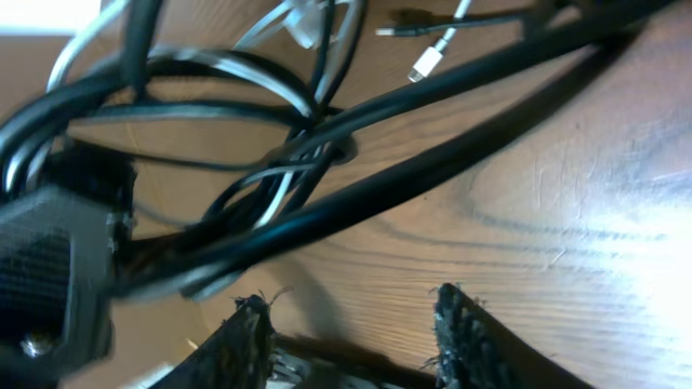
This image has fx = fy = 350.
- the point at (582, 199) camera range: 19.7 centimetres
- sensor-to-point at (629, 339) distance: 20.0 centimetres
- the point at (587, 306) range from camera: 21.1 centimetres
